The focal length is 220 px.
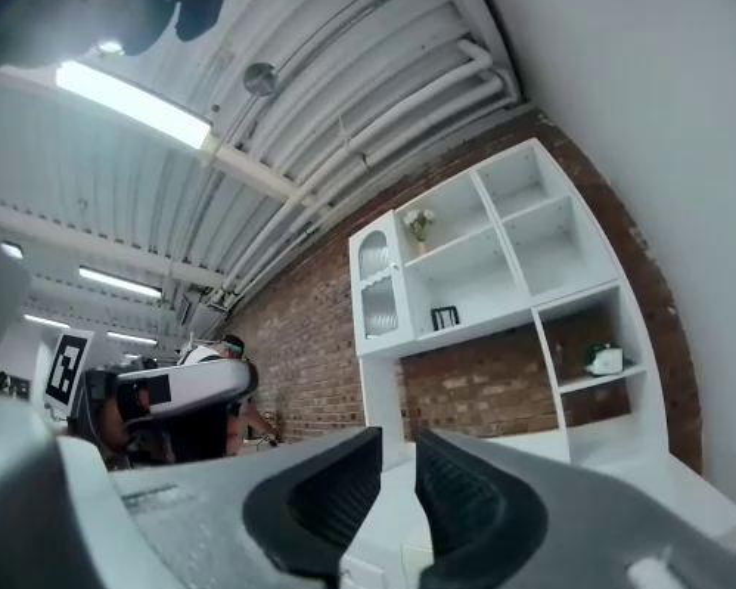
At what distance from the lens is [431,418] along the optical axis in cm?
97.2

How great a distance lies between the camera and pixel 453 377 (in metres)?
0.966

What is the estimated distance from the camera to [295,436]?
5.564ft

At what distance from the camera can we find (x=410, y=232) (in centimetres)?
111.2

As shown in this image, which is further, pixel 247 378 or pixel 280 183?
pixel 280 183

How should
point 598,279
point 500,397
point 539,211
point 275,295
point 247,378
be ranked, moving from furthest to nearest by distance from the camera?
point 275,295, point 500,397, point 539,211, point 598,279, point 247,378

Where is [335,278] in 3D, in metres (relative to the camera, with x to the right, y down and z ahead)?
(-0.273, -0.137, 1.886)

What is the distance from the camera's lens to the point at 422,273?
1.017m

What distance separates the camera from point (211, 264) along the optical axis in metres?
3.188

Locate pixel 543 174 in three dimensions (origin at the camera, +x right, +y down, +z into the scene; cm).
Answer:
(73.6, -54.0, 74.1)

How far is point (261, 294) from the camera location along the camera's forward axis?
2.991 metres

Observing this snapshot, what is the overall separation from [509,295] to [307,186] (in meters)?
1.603

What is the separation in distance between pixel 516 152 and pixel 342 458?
112.6 cm

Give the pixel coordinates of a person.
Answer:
(232, 344)

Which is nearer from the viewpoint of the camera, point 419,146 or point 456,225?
point 456,225

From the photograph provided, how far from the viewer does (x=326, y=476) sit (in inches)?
2.57

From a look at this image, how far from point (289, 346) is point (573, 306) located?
216.2 cm

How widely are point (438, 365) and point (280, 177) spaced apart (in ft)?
6.910
